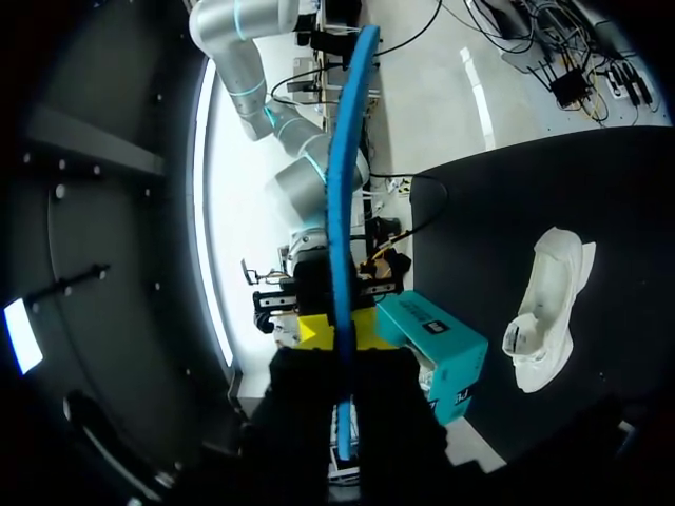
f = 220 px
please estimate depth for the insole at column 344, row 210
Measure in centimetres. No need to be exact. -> 8
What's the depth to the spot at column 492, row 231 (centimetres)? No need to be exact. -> 39
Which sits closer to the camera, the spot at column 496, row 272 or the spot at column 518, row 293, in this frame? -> spot at column 518, row 293
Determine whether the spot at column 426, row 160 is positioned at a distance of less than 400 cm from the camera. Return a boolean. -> true
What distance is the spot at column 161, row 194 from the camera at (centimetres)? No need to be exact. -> 237
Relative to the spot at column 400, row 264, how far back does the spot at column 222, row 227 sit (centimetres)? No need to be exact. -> 47
